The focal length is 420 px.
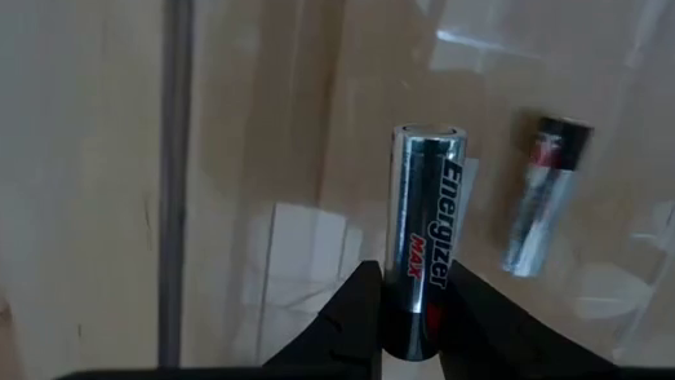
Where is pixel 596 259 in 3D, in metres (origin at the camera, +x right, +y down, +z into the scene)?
(0.102, 0.027, 0.155)

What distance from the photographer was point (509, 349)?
0.06 meters

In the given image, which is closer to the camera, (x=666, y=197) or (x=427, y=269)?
(x=427, y=269)

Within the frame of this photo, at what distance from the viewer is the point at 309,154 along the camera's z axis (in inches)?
5.09

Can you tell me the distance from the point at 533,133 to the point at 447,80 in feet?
0.12

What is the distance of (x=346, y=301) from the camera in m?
0.08

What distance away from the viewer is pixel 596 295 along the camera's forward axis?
161 millimetres

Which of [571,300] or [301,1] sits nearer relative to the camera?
[301,1]

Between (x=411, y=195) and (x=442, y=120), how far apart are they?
0.06 m

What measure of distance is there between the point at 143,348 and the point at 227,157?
77 mm

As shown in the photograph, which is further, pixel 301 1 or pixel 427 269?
pixel 301 1

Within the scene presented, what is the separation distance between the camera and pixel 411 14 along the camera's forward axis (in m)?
0.12

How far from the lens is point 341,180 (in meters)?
0.13

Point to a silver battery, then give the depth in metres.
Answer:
(429, 224), 0.078 metres

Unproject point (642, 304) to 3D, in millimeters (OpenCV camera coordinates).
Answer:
(130, 49, 166)

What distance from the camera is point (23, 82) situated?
0.12 m

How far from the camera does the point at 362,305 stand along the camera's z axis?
0.08 m
